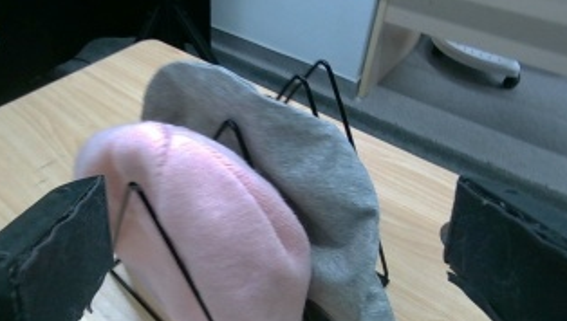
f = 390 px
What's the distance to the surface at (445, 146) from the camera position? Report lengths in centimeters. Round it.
138 cm.

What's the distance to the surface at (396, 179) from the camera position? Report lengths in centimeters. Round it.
44 cm.

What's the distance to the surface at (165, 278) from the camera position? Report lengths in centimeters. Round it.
24 cm.

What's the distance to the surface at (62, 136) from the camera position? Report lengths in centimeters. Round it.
45 cm.

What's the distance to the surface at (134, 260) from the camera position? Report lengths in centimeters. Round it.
25 cm.

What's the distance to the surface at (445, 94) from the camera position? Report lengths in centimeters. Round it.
162 cm.

